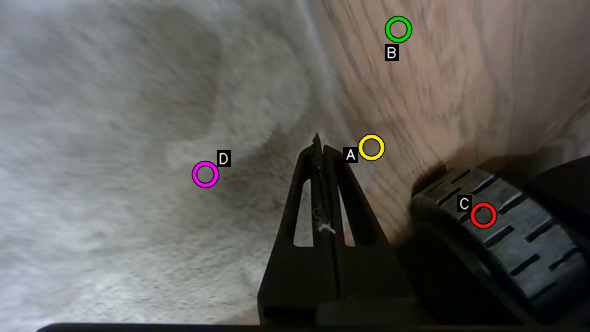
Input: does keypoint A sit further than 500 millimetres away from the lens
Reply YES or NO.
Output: NO.
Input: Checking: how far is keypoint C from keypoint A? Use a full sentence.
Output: The straight-line distance between keypoint C and keypoint A is 97 millimetres.
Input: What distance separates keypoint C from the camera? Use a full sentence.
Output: The distance from the camera to keypoint C comes out to 221 millimetres.
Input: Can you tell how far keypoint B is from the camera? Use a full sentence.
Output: The z-distance from the camera to keypoint B is 191 millimetres.
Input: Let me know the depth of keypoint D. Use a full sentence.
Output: The distance between the lens and keypoint D is 167 millimetres.
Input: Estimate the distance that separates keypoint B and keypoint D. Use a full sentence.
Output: Keypoint D lies at a distance from keypoint B of about 151 millimetres.
